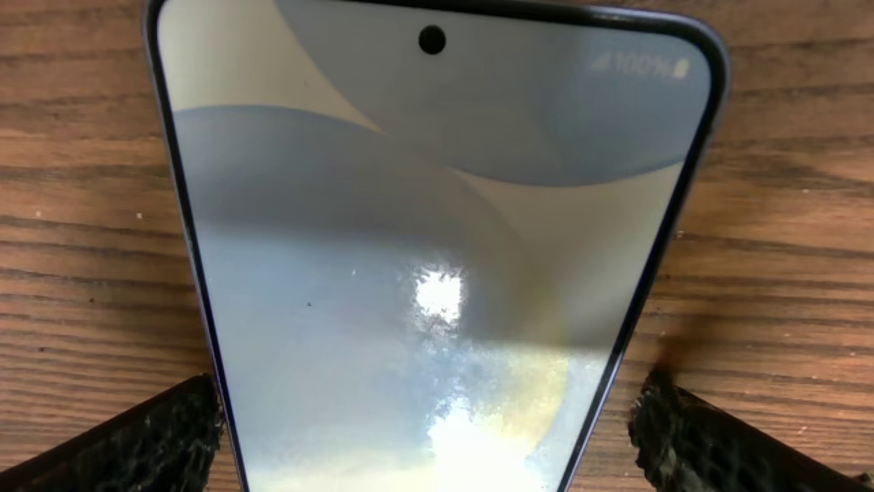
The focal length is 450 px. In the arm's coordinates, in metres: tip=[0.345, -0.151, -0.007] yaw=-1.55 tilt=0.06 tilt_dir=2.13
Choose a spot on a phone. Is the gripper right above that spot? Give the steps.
Phone: at (434, 151)
Where the gripper would land: (433, 403)
Gap right in the picture: about 0.000 m
Gap up in the picture: about 0.055 m
Picture right, in the arm's axes = (cos(yaw), sin(yaw)) = (cos(-1.55), sin(-1.55)) = (0.021, -1.000)
Picture up, in the arm's axes = (-sin(yaw), cos(yaw)) = (1.000, 0.021)
Move = gap right * picture right + gap up * picture up = 0.000 * (0.021, -1.000) + 0.055 * (1.000, 0.021) = (0.055, 0.001) m
Goal = tip + move = (0.345, -0.151) + (0.055, 0.001) = (0.400, -0.150) m
Distance to move = sqrt(0.055^2 + 0.001^2) = 0.055 m
Lined up (within 0.02 m)? 0.055 >= 0.02, so no
